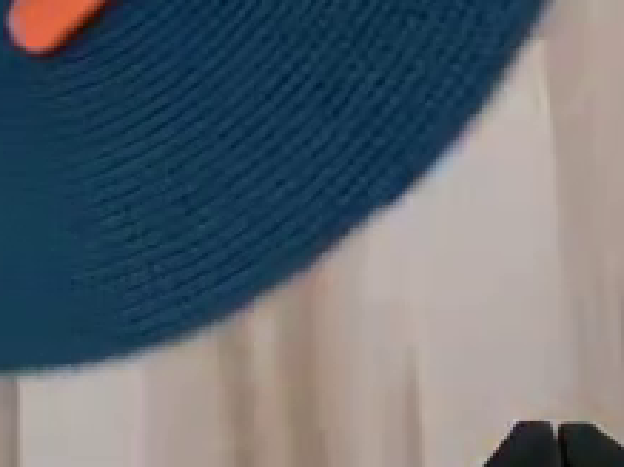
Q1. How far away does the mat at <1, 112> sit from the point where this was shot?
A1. It's 328 millimetres away.

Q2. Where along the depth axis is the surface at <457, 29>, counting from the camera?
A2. That's 263 millimetres.

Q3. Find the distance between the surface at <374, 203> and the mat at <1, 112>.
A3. It's about 137 millimetres.

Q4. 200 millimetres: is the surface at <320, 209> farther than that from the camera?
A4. yep

